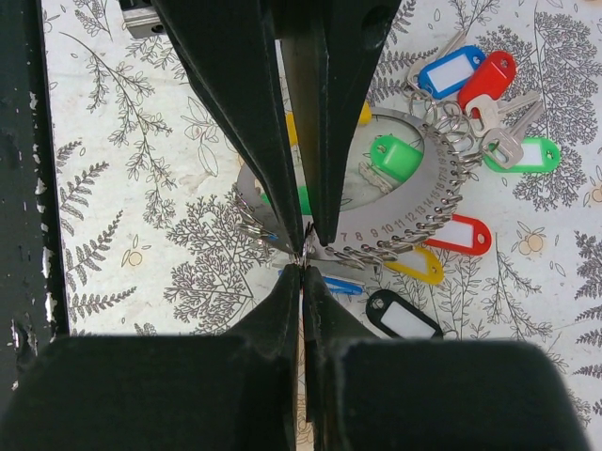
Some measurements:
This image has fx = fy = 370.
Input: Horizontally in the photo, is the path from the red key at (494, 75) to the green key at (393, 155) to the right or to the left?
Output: left
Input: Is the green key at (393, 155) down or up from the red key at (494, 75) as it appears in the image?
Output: down
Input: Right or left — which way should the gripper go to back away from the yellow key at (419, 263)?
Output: left
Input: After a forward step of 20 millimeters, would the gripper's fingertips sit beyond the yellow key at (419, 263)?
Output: no
